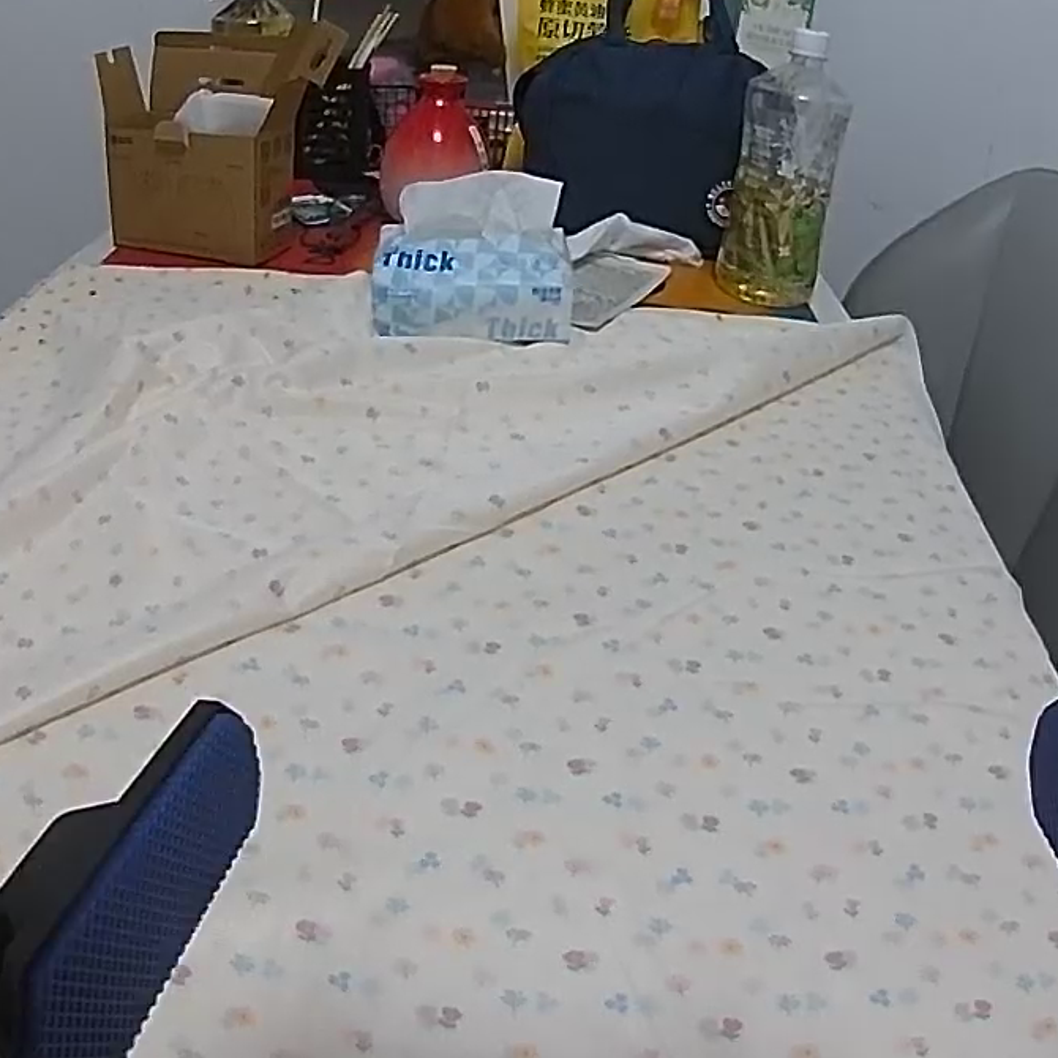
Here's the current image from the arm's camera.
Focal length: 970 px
Left or right: which way does the flower-print cloth seen at (643, 1024) travel to reach the cardboard box seen at (206, 196) in this shot? Return JSON.
Answer:
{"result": "left"}
To get to the cardboard box seen at (206, 196), what vertical direction in the photo does the flower-print cloth seen at (643, 1024) need to move in? Return JSON.
Answer:
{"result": "up"}
If the robot picked up the red bottle, which horizontal direction would it need to carry it to reach the cardboard box seen at (206, 196)? Return JSON.
Answer:
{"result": "left"}
Horizontally in the image, is the navy bag seen at (635, 133) on the left or the right of the cardboard box seen at (206, 196)? Return JSON.
Answer:
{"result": "right"}
Look at the blue tissue box seen at (502, 289): is the cardboard box seen at (206, 196) to its left or its right in the photo? Return JSON.
Answer:
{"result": "left"}
Taking the flower-print cloth seen at (643, 1024) as the reference, is the red bottle farther or closer from the camera's point of view? Return JSON.
Answer:
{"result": "farther"}
